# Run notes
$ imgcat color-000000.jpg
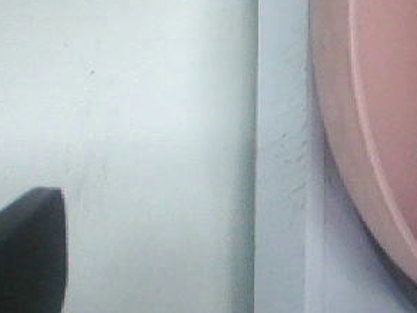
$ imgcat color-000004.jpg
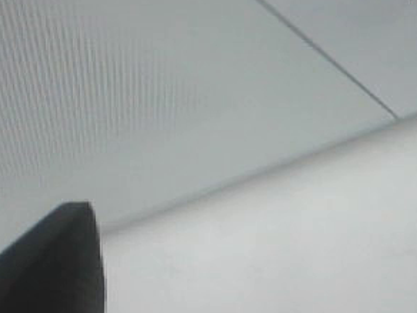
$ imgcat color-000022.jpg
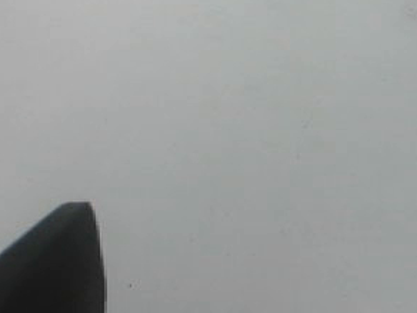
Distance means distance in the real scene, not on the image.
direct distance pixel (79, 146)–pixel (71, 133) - 11 millimetres
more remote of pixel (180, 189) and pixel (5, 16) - pixel (5, 16)
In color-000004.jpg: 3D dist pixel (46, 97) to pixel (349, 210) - 123 millimetres
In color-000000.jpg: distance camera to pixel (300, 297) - 215 millimetres
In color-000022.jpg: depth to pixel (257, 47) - 476 millimetres
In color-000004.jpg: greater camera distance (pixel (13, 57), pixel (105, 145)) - pixel (105, 145)
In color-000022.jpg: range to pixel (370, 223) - 393 millimetres
